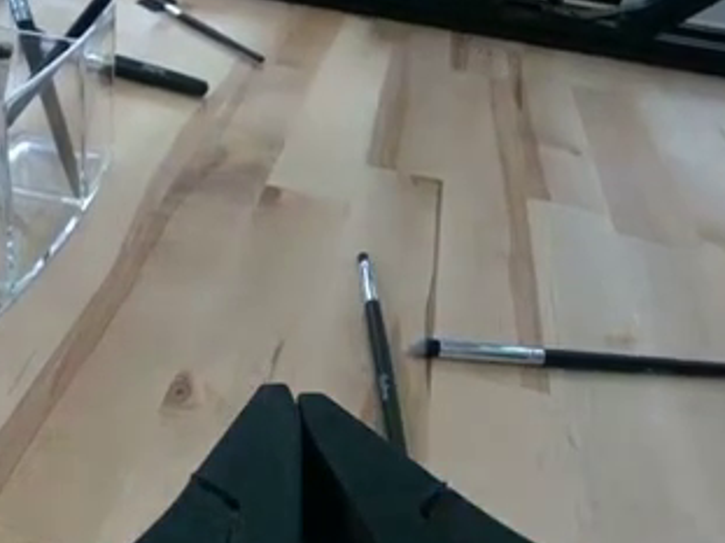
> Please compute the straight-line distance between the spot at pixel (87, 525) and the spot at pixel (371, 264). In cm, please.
17.4 cm
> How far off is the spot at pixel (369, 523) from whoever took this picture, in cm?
6.9 cm
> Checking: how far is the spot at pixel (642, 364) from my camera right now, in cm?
31.0 cm
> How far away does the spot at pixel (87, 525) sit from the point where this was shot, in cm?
19.8 cm
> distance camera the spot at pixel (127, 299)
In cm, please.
28.2 cm
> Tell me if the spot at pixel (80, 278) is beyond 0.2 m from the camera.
yes
